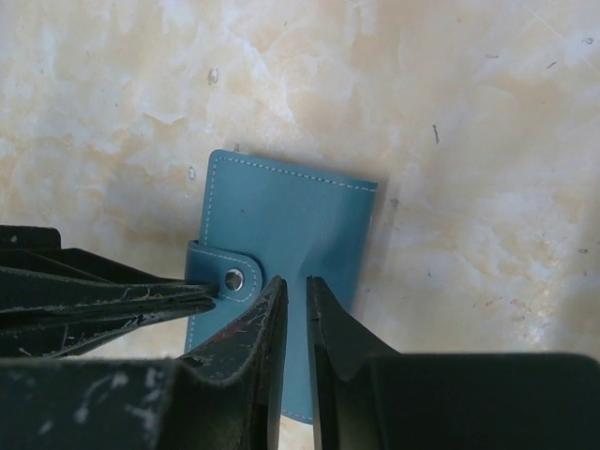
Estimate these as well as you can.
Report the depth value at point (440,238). approximately 15.9cm
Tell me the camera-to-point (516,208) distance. approximately 14.7cm
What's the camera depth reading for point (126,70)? approximately 21.0cm
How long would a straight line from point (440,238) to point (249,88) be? approximately 10.6cm
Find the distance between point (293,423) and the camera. approximately 19.6cm
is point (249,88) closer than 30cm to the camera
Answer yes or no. yes
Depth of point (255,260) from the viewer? approximately 17.4cm
